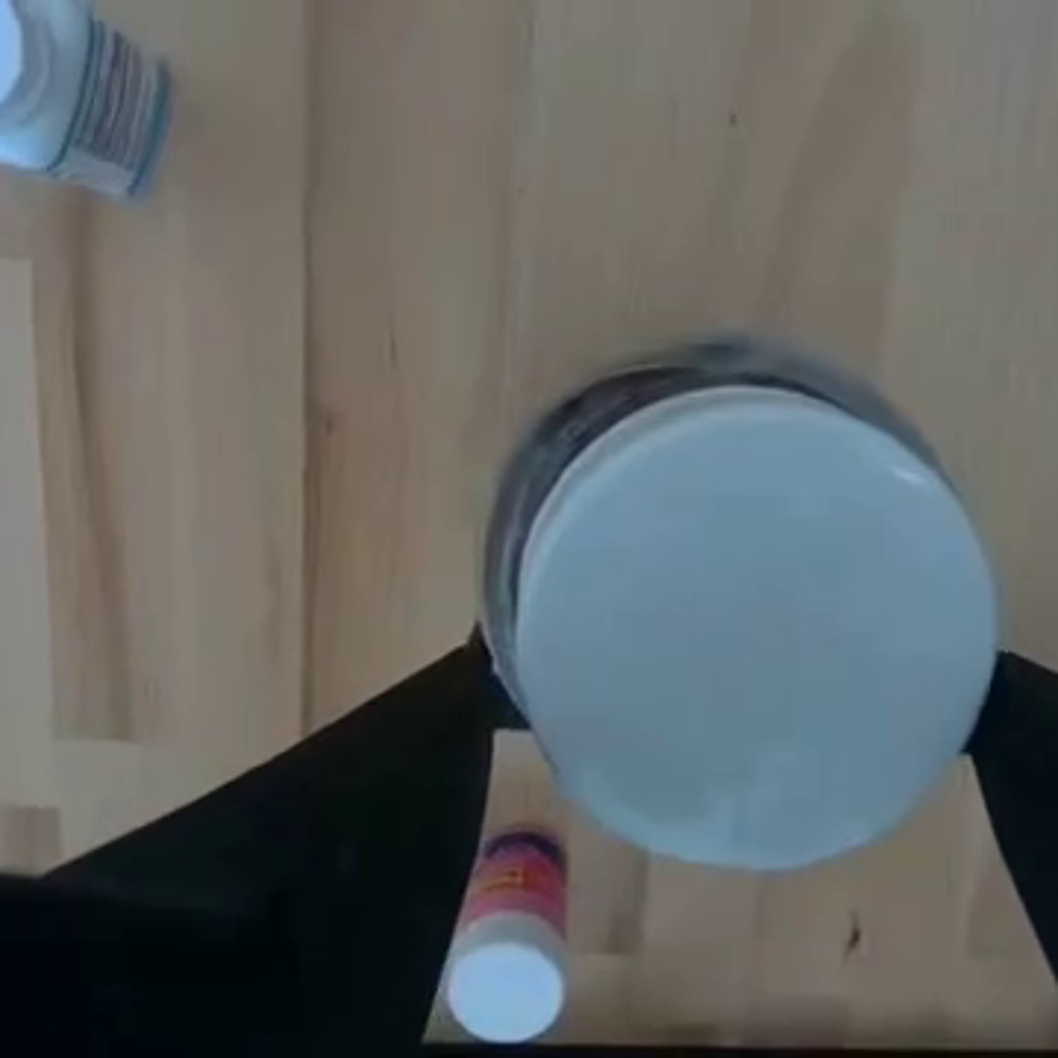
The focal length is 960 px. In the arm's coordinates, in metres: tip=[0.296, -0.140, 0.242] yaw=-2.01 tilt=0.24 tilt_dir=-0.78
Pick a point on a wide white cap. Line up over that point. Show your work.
Wide white cap: at (742, 615)
Going straight down, the gripper lands at: (750, 703)
Error right in the image ≈ -0.003 m
Error up in the image ≈ 0.013 m
Image right, in the arm's axes = (cos(yaw), sin(yaw)) = (cos(-2.01), sin(-2.01)) = (-0.425, -0.905)
Image up, in the arm's axes = (-sin(yaw), cos(yaw)) = (0.905, -0.425)
Move = error right * image right + error up * image up = -0.003 * (-0.425, -0.905) + 0.013 * (0.905, -0.425) = (0.013, -0.003) m
Target = tip + move = (0.296, -0.140) + (0.013, -0.003) = (0.309, -0.143) m
Distance to move = sqrt(0.013^2 + (-0.003)^2) = 0.013 m
Lined up before moving (within 0.02 m)? 0.013 < 0.02, so yes
